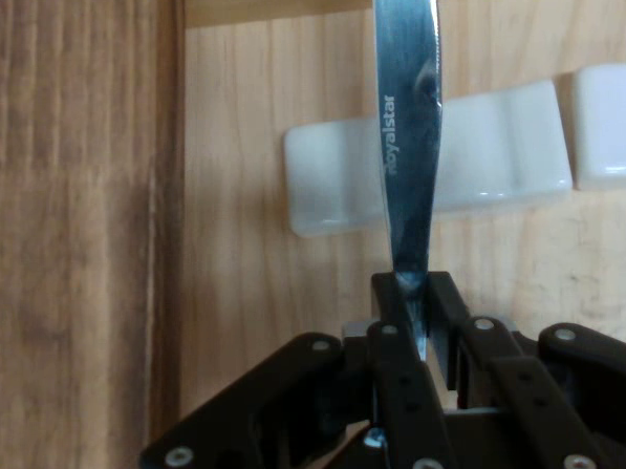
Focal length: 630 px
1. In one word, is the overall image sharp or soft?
Soft
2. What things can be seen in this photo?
A black robot gripper, a shiny metal utensil, white glossy blocks and wooden surfaces are in view.
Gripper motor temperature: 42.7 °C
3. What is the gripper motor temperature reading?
42.7 °C
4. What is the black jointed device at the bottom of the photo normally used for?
It is used for gripping and holding objects.
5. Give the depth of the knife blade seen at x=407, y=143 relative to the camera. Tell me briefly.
About 18.1 cm from the camera.
